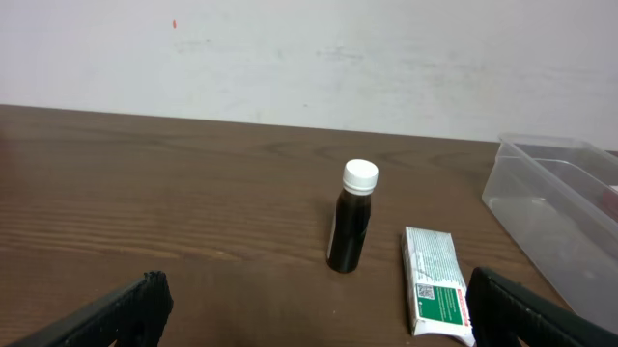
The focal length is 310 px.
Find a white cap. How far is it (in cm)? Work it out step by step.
Position in the image: (361, 170)
Edges: (356, 193), (363, 160)
Size in the image = √((363 − 356)² + (193 − 160)²) = 34 px
True size ≈ 3.0 cm
Distance from the camera = focal length × true size / size in the image = 310 × 3.0 / 34 = 27.4 cm
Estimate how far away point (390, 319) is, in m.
0.274
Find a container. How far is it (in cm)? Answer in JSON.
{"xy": [550, 194], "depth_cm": 32.8}
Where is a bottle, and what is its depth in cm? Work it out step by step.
Position in the image: (352, 210)
Edges: (335, 212), (368, 219)
Size in the image = √((368 − 335)² + (219 − 212)²) = 34 px
True size ≈ 3.1 cm
Distance from the camera = focal length × true size / size in the image = 310 × 3.1 / 34 = 28.3 cm
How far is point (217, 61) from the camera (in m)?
0.545
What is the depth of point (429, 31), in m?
0.529
